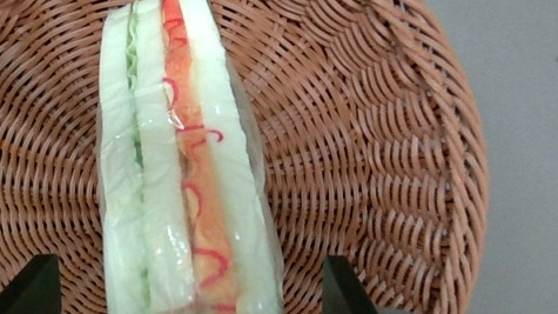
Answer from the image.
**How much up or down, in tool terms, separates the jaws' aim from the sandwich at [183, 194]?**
Up 3.3 centimeters

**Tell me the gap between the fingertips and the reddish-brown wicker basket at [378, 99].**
11.5 centimeters

